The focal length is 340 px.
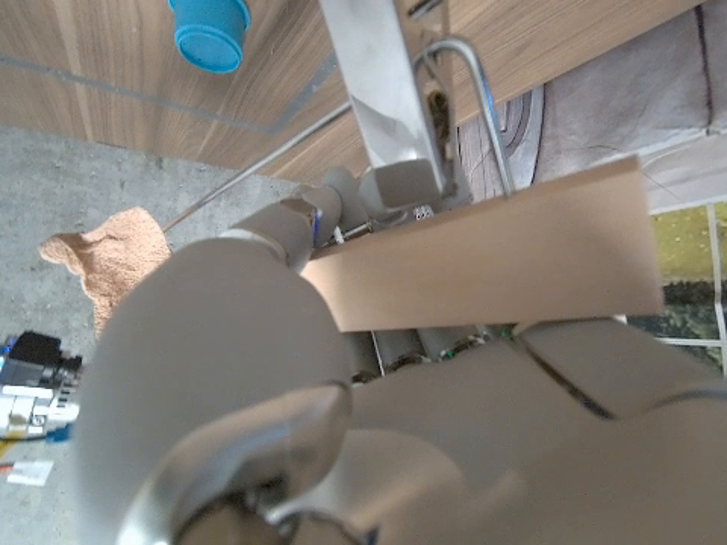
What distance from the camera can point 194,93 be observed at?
1.574 ft

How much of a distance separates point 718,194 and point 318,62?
17.37 inches

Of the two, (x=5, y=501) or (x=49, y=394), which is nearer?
(x=49, y=394)

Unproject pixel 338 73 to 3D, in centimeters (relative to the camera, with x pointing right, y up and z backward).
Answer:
(-3.2, 23.5, -43.9)

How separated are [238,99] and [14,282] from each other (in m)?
0.477

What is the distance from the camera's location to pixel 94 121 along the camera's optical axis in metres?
0.560

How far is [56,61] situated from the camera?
41.5 cm

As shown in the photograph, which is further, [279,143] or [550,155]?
[279,143]

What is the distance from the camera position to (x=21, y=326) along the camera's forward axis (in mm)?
568

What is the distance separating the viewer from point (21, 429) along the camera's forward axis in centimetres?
24.6

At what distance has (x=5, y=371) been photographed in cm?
22.7

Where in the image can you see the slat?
(485,259)

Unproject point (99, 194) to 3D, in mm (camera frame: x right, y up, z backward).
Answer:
(-495, 133, -635)

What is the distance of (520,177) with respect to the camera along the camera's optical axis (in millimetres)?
511

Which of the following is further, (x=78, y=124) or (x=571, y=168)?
(x=78, y=124)

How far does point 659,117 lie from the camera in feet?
1.205

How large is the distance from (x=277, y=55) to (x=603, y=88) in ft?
1.303
